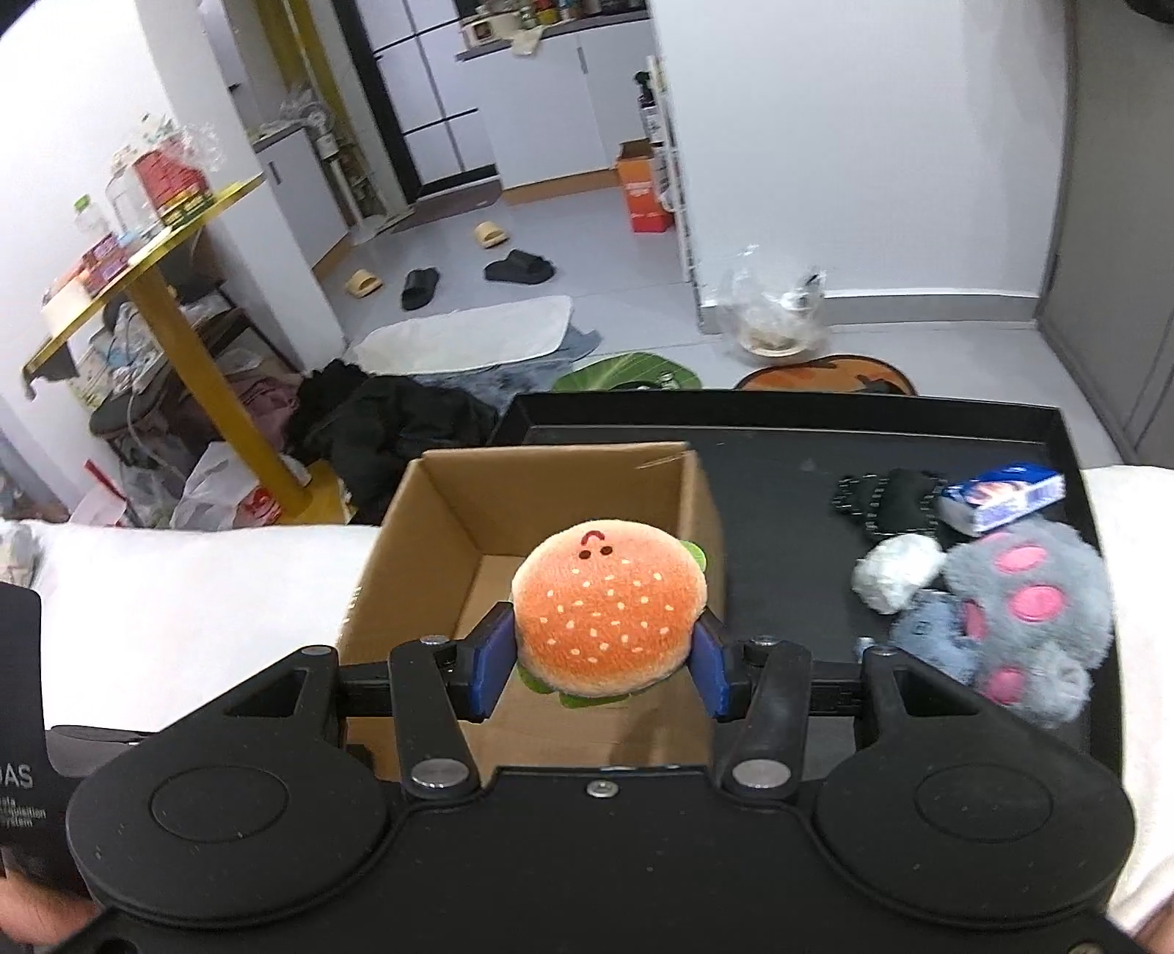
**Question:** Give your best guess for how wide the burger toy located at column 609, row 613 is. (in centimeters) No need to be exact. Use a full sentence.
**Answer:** Side to side, the width of the burger toy located at column 609, row 613 is about 5 centimeters.

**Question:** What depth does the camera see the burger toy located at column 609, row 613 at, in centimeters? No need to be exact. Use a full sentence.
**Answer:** In this image, the depth of the burger toy located at column 609, row 613 is roughly 12 centimeters.

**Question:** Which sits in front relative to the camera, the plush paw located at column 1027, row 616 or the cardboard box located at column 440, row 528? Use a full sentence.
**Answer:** Of the plush paw located at column 1027, row 616 and the cardboard box located at column 440, row 528, the shallower in depth is the plush paw.

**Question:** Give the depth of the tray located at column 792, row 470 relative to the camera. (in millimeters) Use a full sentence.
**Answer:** The range from the camera to the tray located at column 792, row 470 is 343 millimeters.

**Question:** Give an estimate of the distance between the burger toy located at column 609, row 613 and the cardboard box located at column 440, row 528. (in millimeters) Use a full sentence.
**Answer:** A string stretched from the burger toy located at column 609, row 613 to the cardboard box located at column 440, row 528 would measure 191 millimeters.

